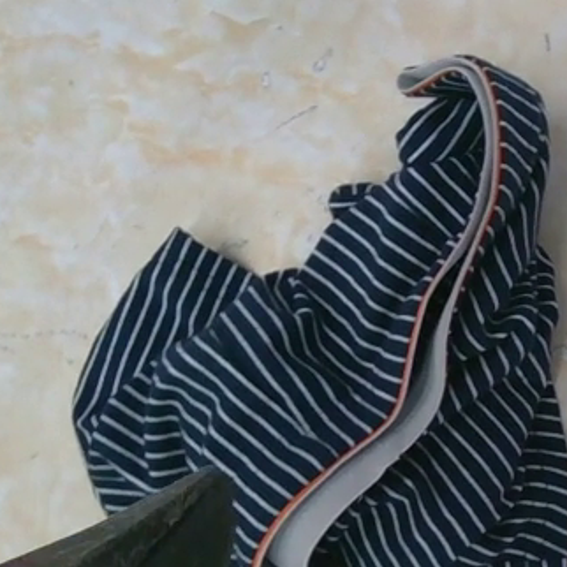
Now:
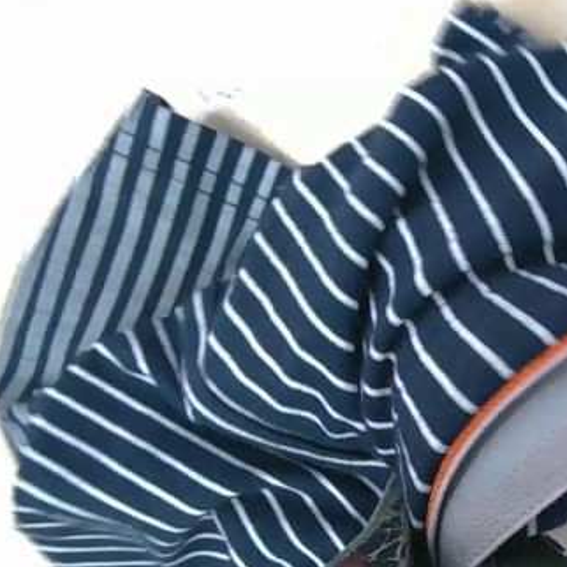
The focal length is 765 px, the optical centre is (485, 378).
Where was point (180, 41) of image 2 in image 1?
[213, 221]
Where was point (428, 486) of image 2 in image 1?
moved
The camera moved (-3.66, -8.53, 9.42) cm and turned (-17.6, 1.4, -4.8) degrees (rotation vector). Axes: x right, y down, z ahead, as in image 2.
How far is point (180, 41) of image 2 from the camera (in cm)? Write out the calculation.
Same point in image 1: (213, 221)
Lens distortion: small
Corrected for the turn = (213, 221) rotated by (17.6, -1.4, 4.8) degrees = (182, -80)
Parallax in y = -80 - 41 = -121 px
Pixels from centre = -80 - 378 = -458 px
Depth = (focal length * move down - pixels from centre * move ahead) / parallax = (765 * (-8.53) - (-458) * 9.42) / (-121) = (-6525.45 - (-4314.36)) / (-121) = -2211.09 / (-121) = 18.3 cm
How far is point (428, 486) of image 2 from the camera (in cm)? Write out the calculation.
Same point in image 1: it moved, so can't triangulate
Depth by eye: about 11.4 cm
